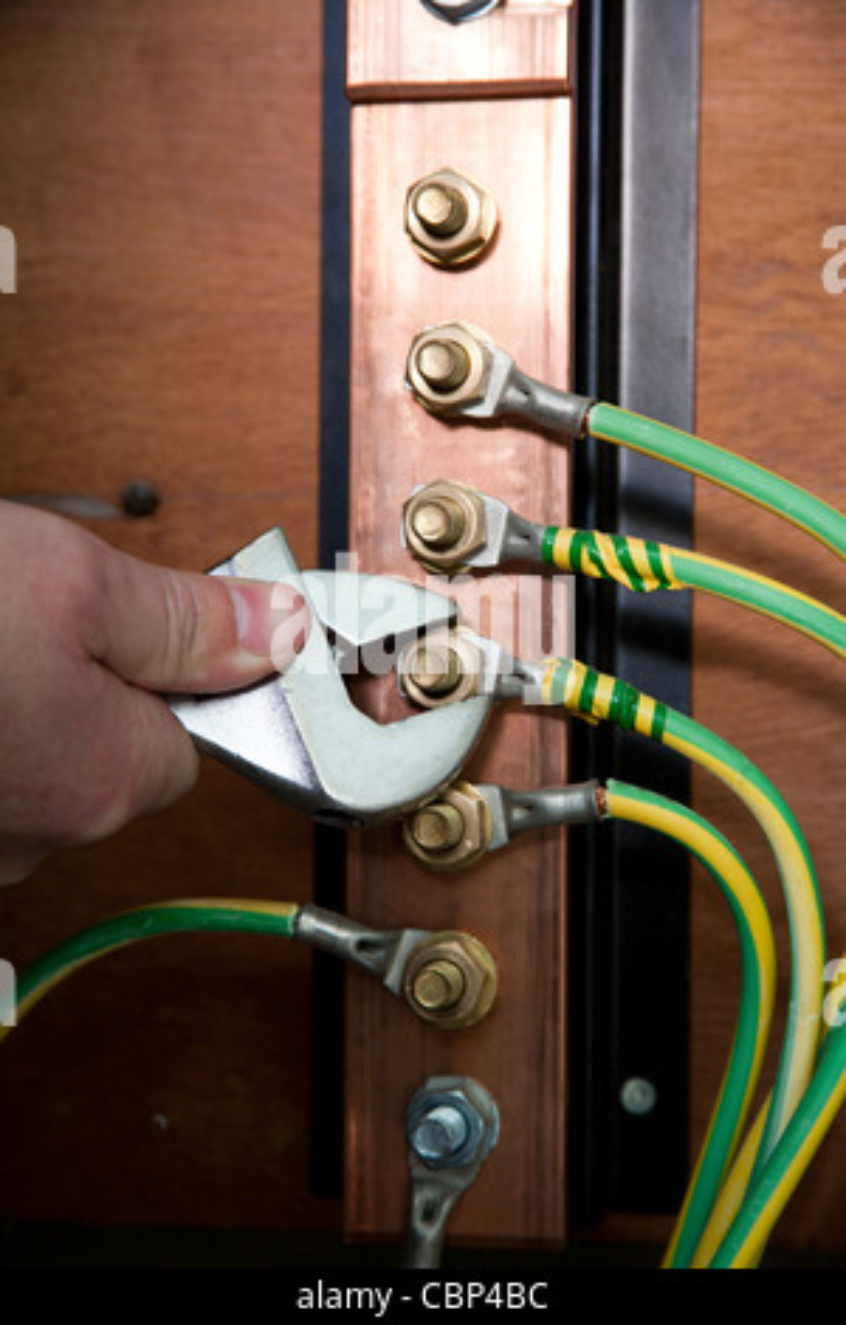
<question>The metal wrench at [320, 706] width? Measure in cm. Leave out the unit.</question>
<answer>6.6</answer>
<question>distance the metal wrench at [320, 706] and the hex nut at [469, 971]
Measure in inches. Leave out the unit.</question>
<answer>2.7</answer>
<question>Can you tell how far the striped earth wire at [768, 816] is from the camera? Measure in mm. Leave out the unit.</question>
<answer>417</answer>
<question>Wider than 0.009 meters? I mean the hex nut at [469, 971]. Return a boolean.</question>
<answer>True</answer>
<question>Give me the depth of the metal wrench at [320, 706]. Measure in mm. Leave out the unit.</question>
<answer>414</answer>
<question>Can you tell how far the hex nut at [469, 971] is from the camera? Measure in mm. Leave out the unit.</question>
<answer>427</answer>
